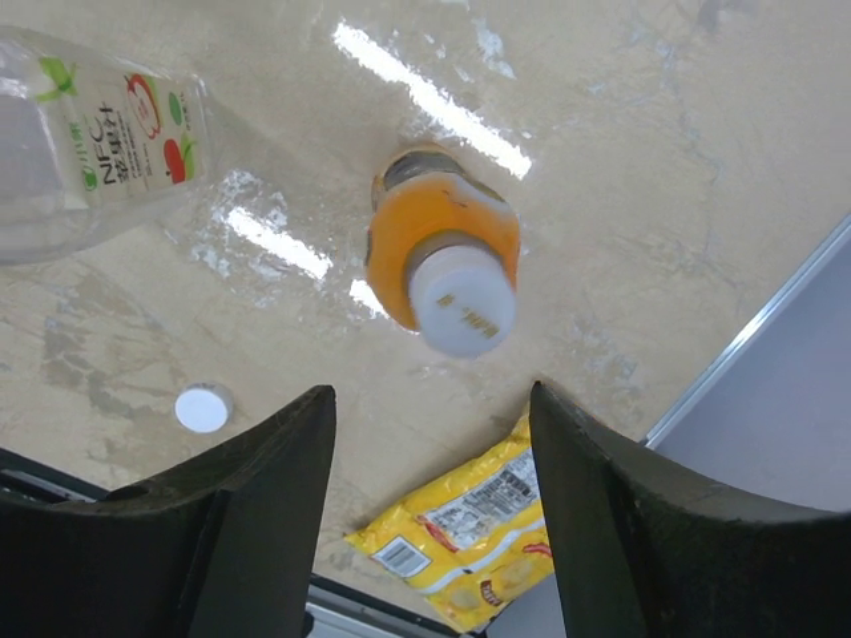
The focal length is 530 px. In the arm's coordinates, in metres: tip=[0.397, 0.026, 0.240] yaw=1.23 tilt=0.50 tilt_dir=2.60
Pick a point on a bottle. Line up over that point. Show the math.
Bottle: pixel (444, 235)
Where the gripper would land: (399, 225)
Error right in the image ≈ 0.009 m
Error up in the image ≈ 0.034 m
Image right, in the arm's axes = (cos(yaw), sin(yaw)) = (cos(1.23), sin(1.23)) = (0.334, 0.942)
Image up, in the arm's axes = (-sin(yaw), cos(yaw)) = (-0.942, 0.334)
Move = error right · image right + error up · image up = 0.009 · (0.334, 0.942) + 0.034 · (-0.942, 0.334) = (-0.029, 0.020) m
Goal = tip + move = (0.397, 0.026) + (-0.029, 0.020) = (0.368, 0.046) m
Distance to move = √((-0.029)² + 0.020²) = 0.035 m
Lined up before moving (within 0.02 m)? 0.035 ≥ 0.02, so no
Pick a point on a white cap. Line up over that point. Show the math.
White cap: pixel (459, 291)
Where the gripper would land: (399, 225)
Error right in the image ≈ 0.012 m
Error up in the image ≈ 0.021 m (as if seen from straight overhead; perspective puts the point's pixel below the landing spot)
Image right, in the arm's axes = (cos(yaw), sin(yaw)) = (cos(1.23), sin(1.23)) = (0.334, 0.942)
Image up, in the arm's axes = (-sin(yaw), cos(yaw)) = (-0.942, 0.334)
Move = error right · image right + error up · image up = 0.012 · (0.334, 0.942) + 0.021 · (-0.942, 0.334) = (-0.016, 0.018) m
Goal = tip + move = (0.397, 0.026) + (-0.016, 0.018) = (0.381, 0.044) m
Distance to move = √((-0.016)² + 0.018²) = 0.024 m
Lined up before moving (within 0.02 m)? 0.024 ≥ 0.02, so no
